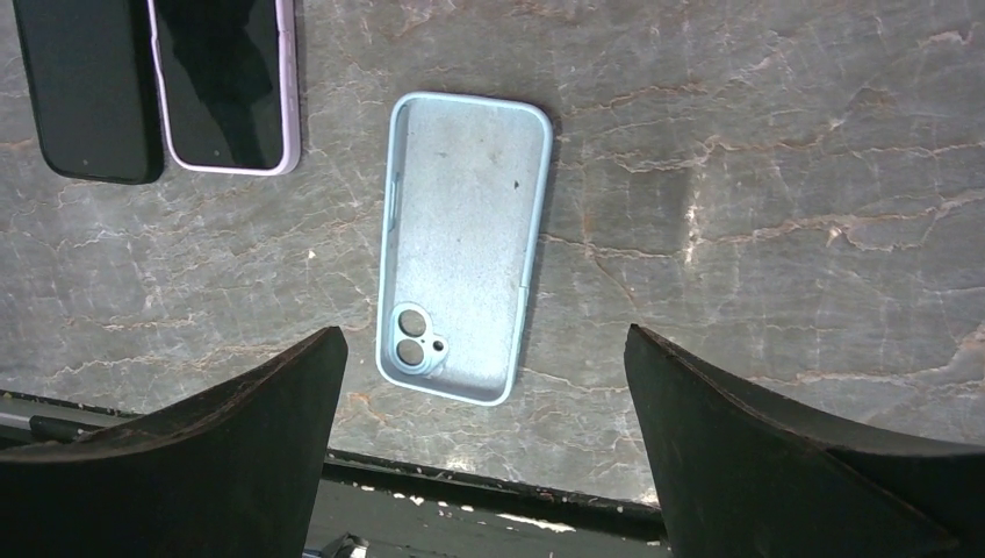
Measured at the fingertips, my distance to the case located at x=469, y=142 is 12 cm.
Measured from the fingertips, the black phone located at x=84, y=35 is 28 cm away.
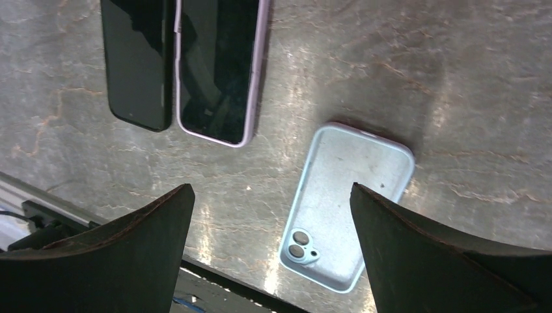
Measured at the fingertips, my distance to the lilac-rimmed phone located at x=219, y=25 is 14 cm.
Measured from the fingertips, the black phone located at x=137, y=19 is 21 cm away.
